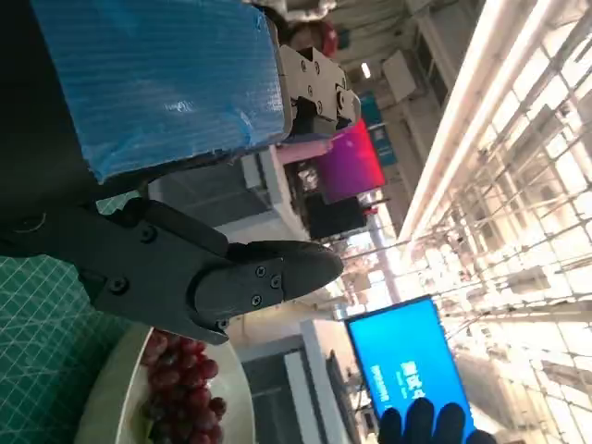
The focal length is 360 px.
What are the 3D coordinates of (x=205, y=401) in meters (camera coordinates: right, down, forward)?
(-0.081, 0.162, 0.329)

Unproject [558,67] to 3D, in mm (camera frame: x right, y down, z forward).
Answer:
(2056, -1227, 2802)

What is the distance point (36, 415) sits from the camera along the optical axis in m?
0.226

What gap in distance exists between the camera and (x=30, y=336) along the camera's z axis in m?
0.237

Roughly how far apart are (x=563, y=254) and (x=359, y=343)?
3154mm

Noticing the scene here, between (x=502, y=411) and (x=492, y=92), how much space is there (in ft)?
13.311

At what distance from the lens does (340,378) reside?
1.461m

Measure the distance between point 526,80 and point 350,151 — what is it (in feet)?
7.303

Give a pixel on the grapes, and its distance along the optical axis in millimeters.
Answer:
(178,384), 331 millimeters

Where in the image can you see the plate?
(105, 405)

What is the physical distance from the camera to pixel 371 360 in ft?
4.616

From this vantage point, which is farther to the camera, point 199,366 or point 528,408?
point 528,408

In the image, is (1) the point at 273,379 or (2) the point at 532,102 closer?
(1) the point at 273,379

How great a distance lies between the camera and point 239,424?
42.1cm

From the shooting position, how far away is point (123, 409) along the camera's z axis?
0.222 meters

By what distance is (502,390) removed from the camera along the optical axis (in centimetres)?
485.7

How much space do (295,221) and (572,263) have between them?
3.033 meters

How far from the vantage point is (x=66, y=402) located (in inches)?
9.82

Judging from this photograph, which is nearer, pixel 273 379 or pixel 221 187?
pixel 273 379
